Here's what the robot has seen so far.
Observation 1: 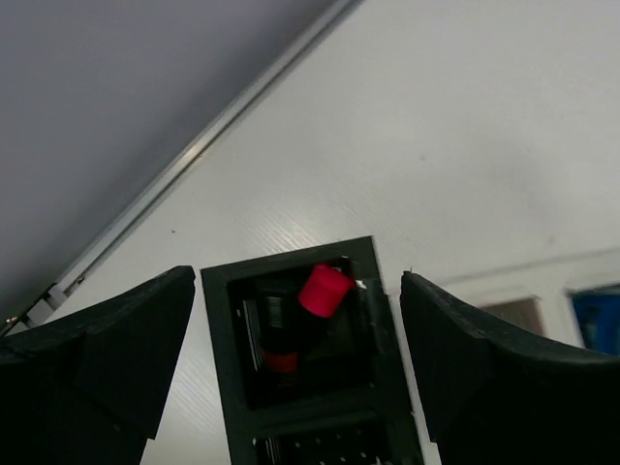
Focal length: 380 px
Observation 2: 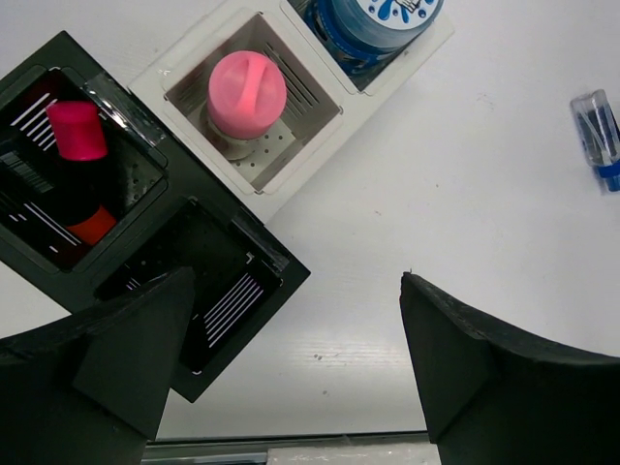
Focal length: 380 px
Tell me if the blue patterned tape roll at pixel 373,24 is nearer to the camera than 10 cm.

No

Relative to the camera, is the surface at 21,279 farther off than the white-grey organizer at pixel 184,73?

Yes

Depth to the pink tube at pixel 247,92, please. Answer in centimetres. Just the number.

19.3

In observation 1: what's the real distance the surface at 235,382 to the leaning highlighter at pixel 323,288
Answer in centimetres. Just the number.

8.0

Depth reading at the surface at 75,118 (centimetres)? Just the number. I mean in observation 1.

28.2

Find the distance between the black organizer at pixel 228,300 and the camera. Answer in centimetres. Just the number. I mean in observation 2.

29.2

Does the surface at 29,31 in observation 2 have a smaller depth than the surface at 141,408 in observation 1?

No

